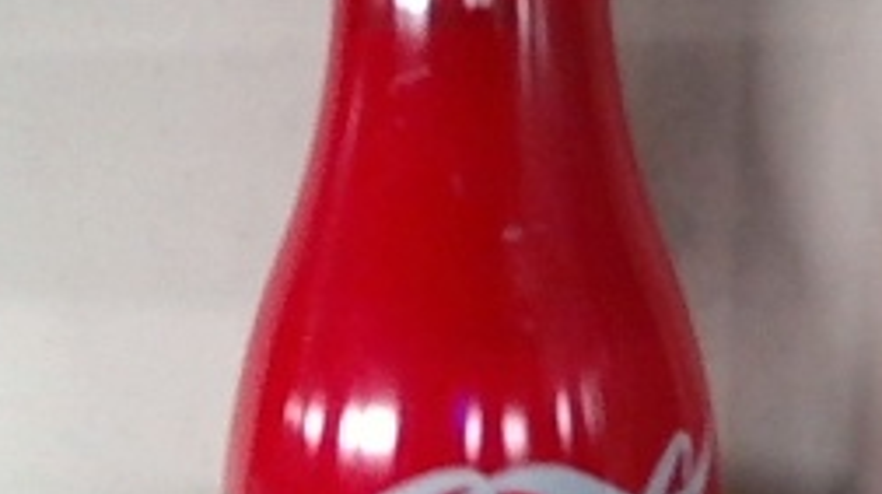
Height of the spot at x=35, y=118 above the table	0.0 inches
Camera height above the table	6.4 inches
